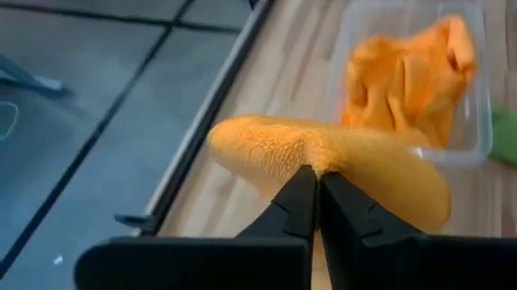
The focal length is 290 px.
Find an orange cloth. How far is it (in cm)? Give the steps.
Pixel: (408, 76)
Edges: (350, 56), (465, 89)
Size in pixels = √((465 − 350)² + (89 − 56)²) = 120 px
Real size ≈ 15.3 cm
Distance from the camera = focal length × real size / size in pixels = 290 × 15.3 / 120 = 37.0 cm
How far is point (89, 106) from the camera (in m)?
1.94
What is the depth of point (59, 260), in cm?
143.3
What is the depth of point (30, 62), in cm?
230.1
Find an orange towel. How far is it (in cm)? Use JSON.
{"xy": [262, 145], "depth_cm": 12.5}
